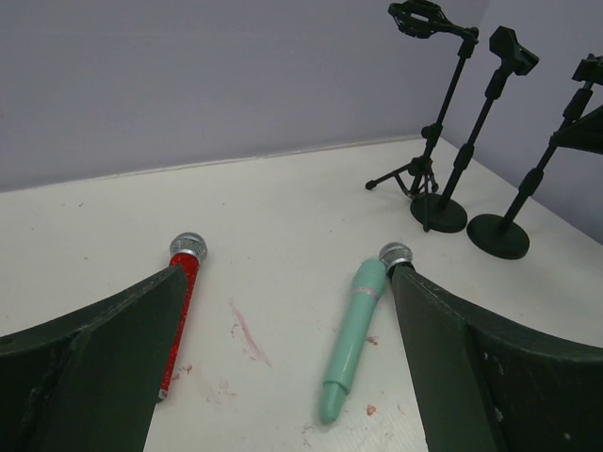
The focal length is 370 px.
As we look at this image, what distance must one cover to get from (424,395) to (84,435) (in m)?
0.092

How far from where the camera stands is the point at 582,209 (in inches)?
30.37

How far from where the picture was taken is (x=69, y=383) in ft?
0.255

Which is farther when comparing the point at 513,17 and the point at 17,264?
the point at 513,17

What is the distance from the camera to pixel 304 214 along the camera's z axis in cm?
66.5

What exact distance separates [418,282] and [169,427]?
0.351 m

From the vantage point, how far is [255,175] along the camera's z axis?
74.4 centimetres

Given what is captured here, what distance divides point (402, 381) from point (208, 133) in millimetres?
561

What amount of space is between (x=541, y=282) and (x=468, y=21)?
24.71 inches

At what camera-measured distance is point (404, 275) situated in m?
0.136

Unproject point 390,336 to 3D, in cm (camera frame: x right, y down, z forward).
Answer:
(11.5, 14.1, 48.8)

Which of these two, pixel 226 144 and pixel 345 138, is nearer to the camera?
pixel 226 144

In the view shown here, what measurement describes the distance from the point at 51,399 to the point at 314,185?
0.688m

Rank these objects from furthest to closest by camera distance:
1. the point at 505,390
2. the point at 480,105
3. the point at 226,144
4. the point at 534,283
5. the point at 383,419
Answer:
1. the point at 480,105
2. the point at 226,144
3. the point at 534,283
4. the point at 383,419
5. the point at 505,390

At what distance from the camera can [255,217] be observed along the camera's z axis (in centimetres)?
64.0

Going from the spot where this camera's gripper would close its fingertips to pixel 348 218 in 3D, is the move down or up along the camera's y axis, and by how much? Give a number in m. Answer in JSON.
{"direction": "up", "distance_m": 0.040}

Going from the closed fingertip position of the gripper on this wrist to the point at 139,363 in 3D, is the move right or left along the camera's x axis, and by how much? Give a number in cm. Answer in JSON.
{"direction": "left", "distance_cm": 4.3}

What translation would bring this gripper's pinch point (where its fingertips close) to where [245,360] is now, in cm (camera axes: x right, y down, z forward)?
(-6.3, 13.4, 28.6)

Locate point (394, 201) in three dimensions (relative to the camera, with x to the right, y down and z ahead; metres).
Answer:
(0.180, -0.057, 0.737)

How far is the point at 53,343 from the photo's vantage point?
0.075m

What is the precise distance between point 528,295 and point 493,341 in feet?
1.980

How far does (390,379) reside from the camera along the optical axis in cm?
44.1

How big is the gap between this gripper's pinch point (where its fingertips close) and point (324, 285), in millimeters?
398

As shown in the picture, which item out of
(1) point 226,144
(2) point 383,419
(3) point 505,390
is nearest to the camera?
(3) point 505,390

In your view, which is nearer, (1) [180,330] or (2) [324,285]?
(1) [180,330]

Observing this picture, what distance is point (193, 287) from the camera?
0.506 meters

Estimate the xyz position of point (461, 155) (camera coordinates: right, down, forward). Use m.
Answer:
(0.271, -0.129, 0.633)
